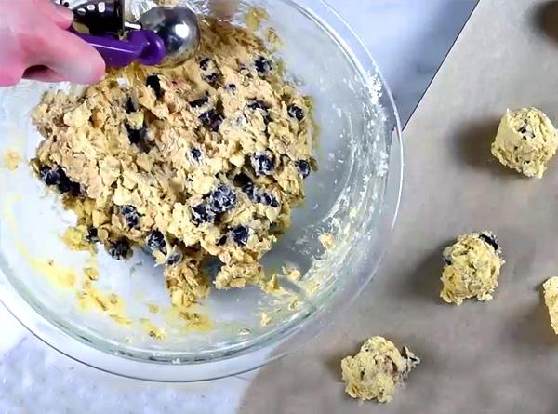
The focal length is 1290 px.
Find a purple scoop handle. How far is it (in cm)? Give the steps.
Location: (128, 48)
Endpoints: (75, 33), (164, 50)
Span in the image = sqrt((164 - 75)^2 + (50 - 33)^2) = 91 px
Real span: about 5.0 cm
Distance = focal length * real span / span in the image = 1290 * 5.0 / 91 = 70.9 cm
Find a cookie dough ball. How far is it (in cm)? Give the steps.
Location: (377, 370)
Endpoints: (345, 386), (412, 353)
Span in the image = sqrt((412 - 345)^2 + (386 - 353)^2) = 75 px
Real span: about 4.7 cm
Distance = focal length * real span / span in the image = 1290 * 4.7 / 75 = 80.8 cm
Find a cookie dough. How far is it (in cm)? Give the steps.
Location: (183, 159)
Endpoints: (41, 176), (312, 145)
Span in the image = sqrt((312 - 41)^2 + (176 - 145)^2) = 273 px
Real span: about 16.1 cm
Distance = focal length * real span / span in the image = 1290 * 16.1 / 273 = 76.1 cm
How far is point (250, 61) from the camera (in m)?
0.787
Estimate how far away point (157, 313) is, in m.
0.803
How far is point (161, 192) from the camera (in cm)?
76.4
